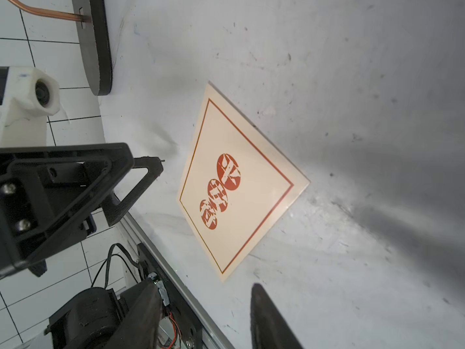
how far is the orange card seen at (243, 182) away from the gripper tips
83 mm

